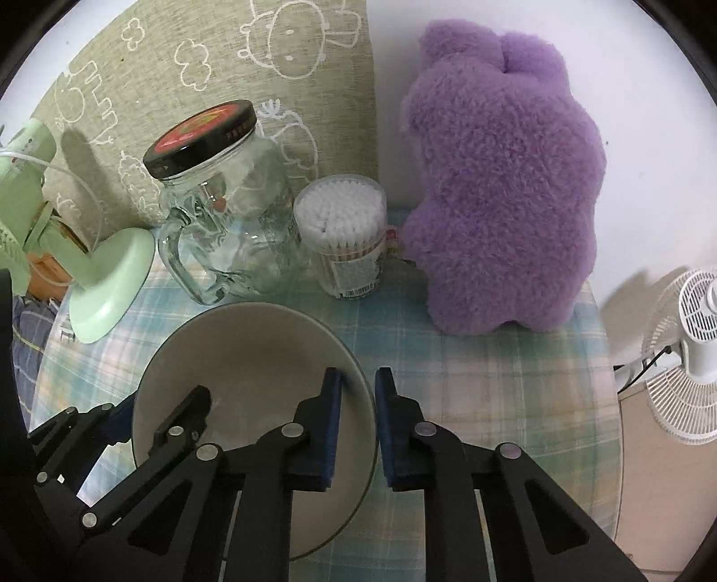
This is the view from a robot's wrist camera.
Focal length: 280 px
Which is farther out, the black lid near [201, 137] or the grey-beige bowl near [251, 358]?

the grey-beige bowl

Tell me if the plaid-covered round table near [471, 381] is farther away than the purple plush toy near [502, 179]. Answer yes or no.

yes

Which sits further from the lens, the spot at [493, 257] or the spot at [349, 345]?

the spot at [349, 345]

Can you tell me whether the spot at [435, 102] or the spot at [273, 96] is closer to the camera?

the spot at [435, 102]

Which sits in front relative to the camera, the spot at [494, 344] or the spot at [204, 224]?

the spot at [204, 224]

